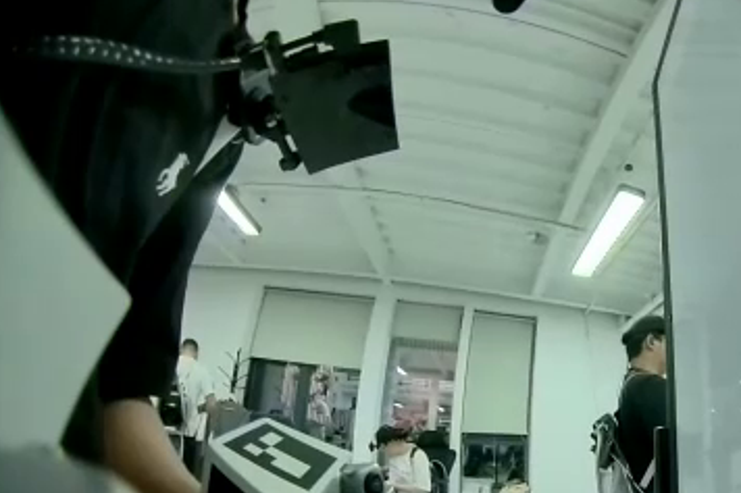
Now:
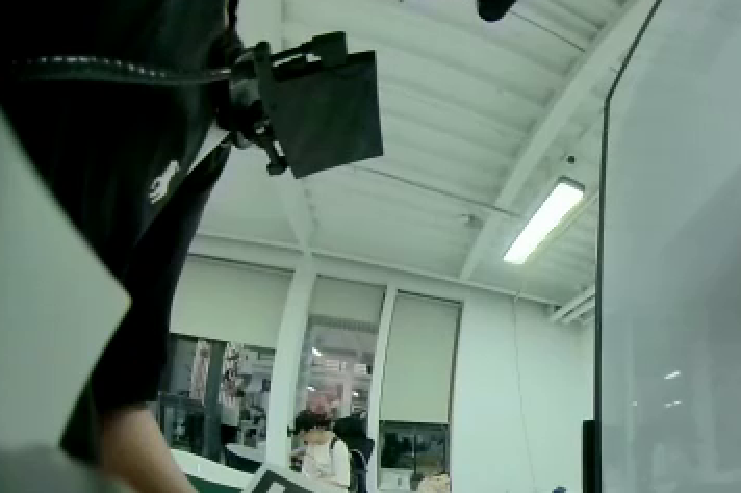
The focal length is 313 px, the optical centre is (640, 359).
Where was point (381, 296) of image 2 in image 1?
[459, 316]
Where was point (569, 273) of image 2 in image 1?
[638, 282]
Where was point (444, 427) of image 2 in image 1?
[523, 438]
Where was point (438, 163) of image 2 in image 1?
[500, 186]
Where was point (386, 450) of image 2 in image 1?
[469, 460]
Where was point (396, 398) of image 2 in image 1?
[477, 411]
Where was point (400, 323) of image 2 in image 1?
[478, 341]
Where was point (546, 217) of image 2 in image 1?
[609, 227]
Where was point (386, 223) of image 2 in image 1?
[458, 248]
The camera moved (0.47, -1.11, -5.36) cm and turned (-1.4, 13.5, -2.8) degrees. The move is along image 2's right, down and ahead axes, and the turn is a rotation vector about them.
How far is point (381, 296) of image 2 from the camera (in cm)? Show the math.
In image 1: (459, 316)
Lens distortion: too large to triangulate
Estimated depth ≈ 294.2 cm
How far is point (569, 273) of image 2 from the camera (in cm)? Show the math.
In image 1: (638, 282)
Lens distortion: small
Corrected for the turn = (638, 282) rotated by (1.4, -13.5, 2.8) degrees = (567, 270)
Disparity in y = 270 - 273 = -3 px, too small to triangulate
Estimated depth ≈ 354.5 cm
